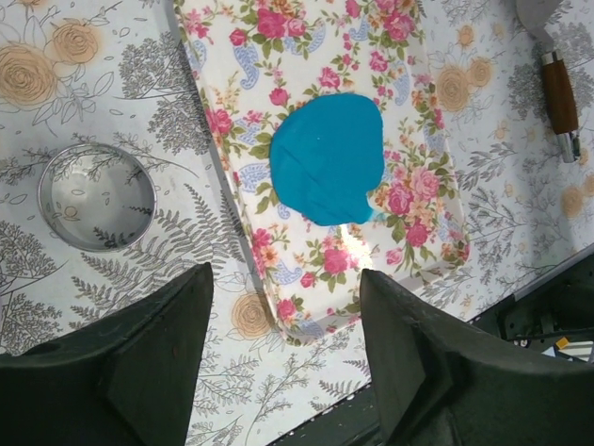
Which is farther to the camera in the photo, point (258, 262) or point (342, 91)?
point (342, 91)

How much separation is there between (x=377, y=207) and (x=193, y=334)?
27.9 cm

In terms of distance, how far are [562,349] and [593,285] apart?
0.098 metres

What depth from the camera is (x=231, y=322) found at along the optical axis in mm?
329

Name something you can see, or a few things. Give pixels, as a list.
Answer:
- metal ring cutter (97,196)

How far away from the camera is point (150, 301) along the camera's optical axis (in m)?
0.104

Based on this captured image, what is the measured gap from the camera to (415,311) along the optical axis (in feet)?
0.323

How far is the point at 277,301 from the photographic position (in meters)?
0.342

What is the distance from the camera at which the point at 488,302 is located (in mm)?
442

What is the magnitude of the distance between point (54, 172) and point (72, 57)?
0.079 metres

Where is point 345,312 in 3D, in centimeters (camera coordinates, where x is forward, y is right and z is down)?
(36.4, 4.3, 8.1)

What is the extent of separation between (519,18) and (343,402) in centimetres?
43.6

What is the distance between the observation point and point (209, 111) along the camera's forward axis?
29.7cm

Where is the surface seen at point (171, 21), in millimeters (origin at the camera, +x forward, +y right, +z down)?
(298, -93, -149)

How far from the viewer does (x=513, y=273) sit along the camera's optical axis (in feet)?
1.492

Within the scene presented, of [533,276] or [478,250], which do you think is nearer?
[478,250]

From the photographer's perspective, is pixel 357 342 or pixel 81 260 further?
pixel 357 342

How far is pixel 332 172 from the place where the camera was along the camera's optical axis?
35.0 centimetres
